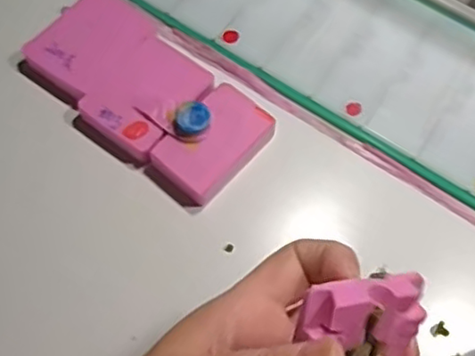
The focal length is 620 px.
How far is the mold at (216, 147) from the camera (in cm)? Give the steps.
Edges: (171, 184), (253, 102)
Real size ≈ 7.0 cm
Size in pixels = sqrt((253 - 171)^2 + (184 - 102)^2) = 116 px
Depth = focal length * real size / size in pixels = 620 * 7.0 / 116 = 37.4 cm
